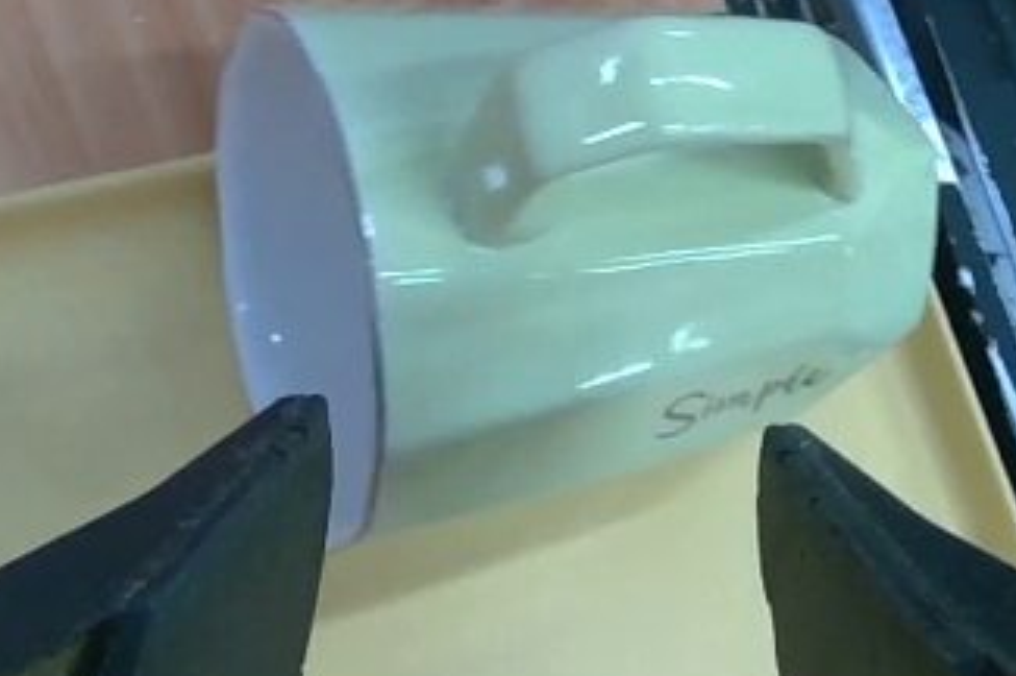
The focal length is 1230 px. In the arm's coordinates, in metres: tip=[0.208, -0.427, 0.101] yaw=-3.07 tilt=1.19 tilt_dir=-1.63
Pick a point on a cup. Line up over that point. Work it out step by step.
Cup: at (558, 255)
Going straight down, the gripper lands at: (493, 459)
Offset right in the image ~ 0.004 m
Offset up in the image ~ 0.027 m
Image right, in the arm's axes = (cos(yaw), sin(yaw)) = (cos(-3.07), sin(-3.07)) = (-0.997, -0.072)
Image up, in the arm's axes = (-sin(yaw), cos(yaw)) = (0.072, -0.997)
Move = offset right * image right + offset up * image up = 0.004 * (-0.997, -0.072) + 0.027 * (0.072, -0.997) = (-0.002, -0.027) m
Target = tip + move = (0.208, -0.427) + (-0.002, -0.027) = (0.206, -0.454) m
Length of the move = sqrt((-0.002)**2 + (-0.027)**2) = 0.027 m
Lined up already (within 0.02 m)? 0.027 >= 0.02, so no
